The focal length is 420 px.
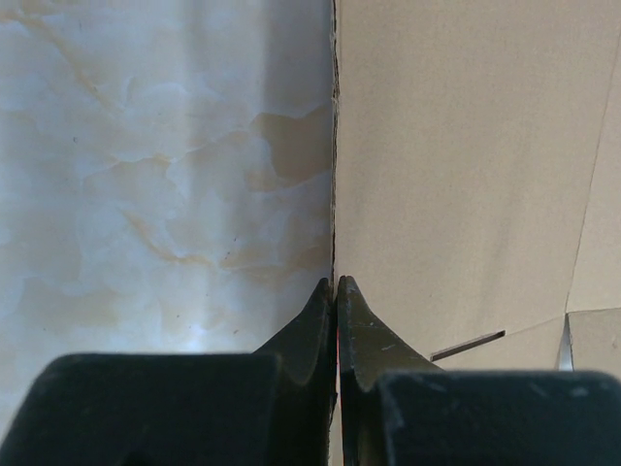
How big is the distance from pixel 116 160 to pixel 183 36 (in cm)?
4.7

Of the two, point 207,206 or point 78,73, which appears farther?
point 207,206

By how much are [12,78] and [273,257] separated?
0.103 metres

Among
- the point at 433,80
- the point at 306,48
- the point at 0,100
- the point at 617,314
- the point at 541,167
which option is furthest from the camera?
the point at 617,314

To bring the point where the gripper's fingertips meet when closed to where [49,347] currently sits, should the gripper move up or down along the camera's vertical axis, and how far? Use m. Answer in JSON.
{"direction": "down", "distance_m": 0.021}

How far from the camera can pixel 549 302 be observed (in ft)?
0.856

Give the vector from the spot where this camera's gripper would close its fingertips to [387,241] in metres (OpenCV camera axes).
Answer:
(0.027, -0.015, 0.047)

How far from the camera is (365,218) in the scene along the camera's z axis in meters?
0.188

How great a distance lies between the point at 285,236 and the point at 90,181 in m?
0.073

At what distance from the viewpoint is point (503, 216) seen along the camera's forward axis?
0.222 meters

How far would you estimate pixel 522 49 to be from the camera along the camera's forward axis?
19.5 centimetres

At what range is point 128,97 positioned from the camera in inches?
5.53

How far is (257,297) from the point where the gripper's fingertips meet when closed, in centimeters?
4.4

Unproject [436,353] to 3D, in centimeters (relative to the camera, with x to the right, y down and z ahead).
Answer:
(7.1, 6.8, 23.1)

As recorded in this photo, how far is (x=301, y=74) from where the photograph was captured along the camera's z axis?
16.0 centimetres

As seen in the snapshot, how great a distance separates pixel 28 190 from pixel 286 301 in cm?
10.2

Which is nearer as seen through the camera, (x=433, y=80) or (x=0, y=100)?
(x=0, y=100)

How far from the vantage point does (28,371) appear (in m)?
0.151

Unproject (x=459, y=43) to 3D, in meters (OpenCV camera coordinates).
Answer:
(0.066, -0.084, 0.181)

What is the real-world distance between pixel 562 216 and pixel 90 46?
0.819ft

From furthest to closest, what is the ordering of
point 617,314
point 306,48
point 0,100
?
point 617,314, point 306,48, point 0,100

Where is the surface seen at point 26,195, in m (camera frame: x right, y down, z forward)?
(-0.089, -0.012, 0.137)

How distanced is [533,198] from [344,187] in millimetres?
120

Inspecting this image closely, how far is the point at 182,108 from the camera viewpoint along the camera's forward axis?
5.80 inches

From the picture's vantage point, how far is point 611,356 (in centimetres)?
30.5

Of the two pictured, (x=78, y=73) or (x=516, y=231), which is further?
(x=516, y=231)

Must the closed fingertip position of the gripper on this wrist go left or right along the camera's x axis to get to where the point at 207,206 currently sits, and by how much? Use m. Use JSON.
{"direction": "left", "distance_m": 0.048}
